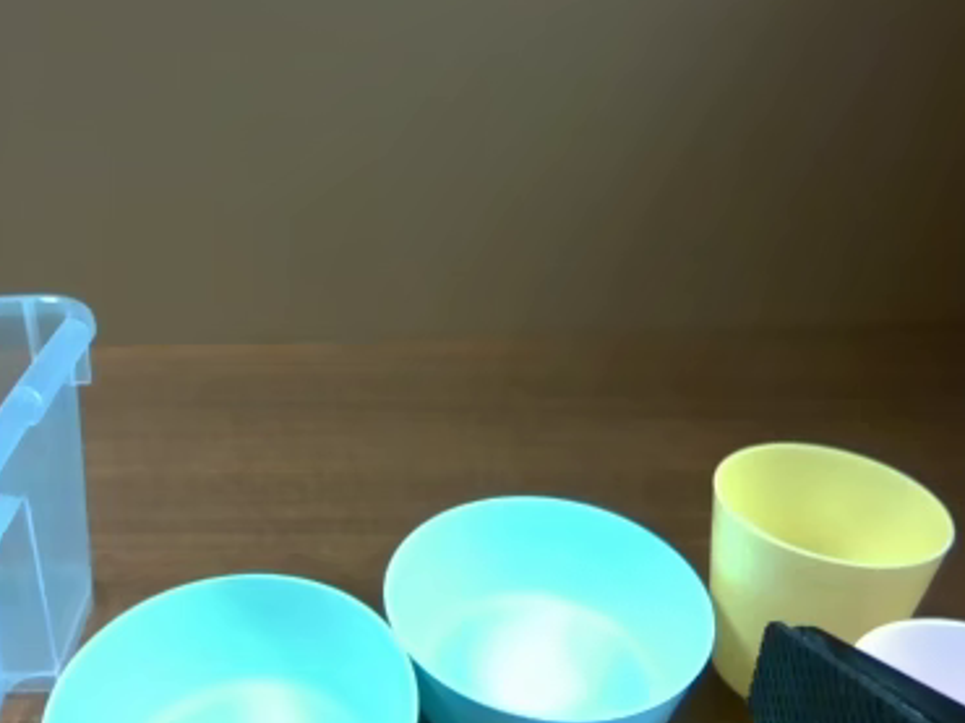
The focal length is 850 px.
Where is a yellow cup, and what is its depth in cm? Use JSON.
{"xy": [833, 528], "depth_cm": 33.8}
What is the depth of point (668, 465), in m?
0.48
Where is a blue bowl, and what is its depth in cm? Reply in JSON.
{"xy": [230, 719], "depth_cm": 31.6}
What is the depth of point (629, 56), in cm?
56.6
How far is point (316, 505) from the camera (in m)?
0.45
